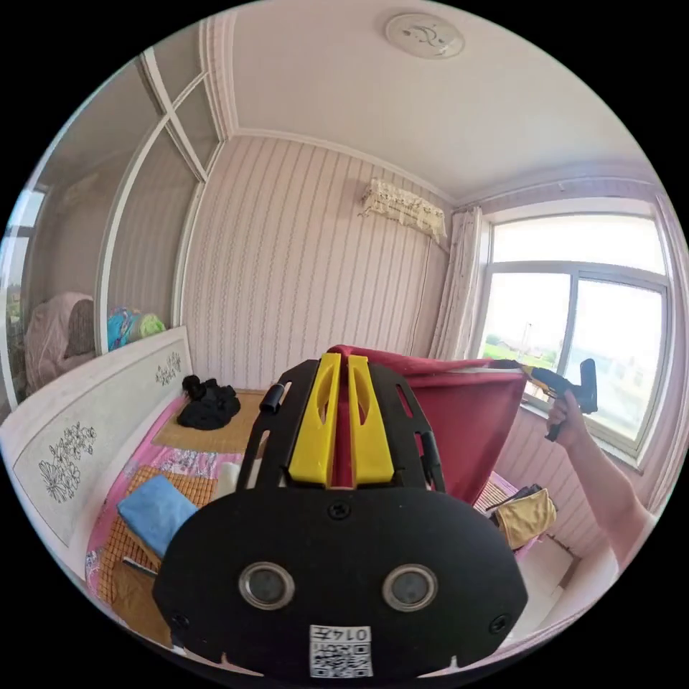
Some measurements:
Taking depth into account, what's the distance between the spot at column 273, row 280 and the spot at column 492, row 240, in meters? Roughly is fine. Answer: 2.44
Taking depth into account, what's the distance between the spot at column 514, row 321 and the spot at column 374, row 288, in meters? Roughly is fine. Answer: 1.50
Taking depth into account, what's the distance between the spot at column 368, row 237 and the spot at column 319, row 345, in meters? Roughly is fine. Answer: 1.15
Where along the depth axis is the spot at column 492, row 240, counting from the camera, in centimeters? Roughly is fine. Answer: 178
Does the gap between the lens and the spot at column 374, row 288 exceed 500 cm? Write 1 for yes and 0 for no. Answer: 0
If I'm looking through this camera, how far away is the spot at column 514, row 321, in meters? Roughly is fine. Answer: 1.62
